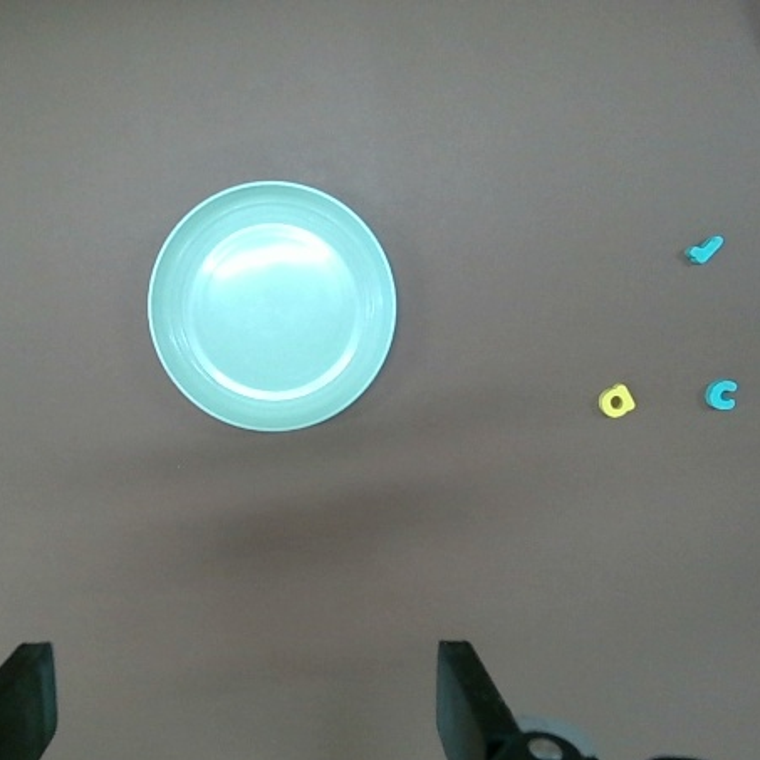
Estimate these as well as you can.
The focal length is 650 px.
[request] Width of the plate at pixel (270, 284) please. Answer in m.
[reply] 0.196 m or so.
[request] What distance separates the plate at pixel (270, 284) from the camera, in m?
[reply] It's 0.531 m away.
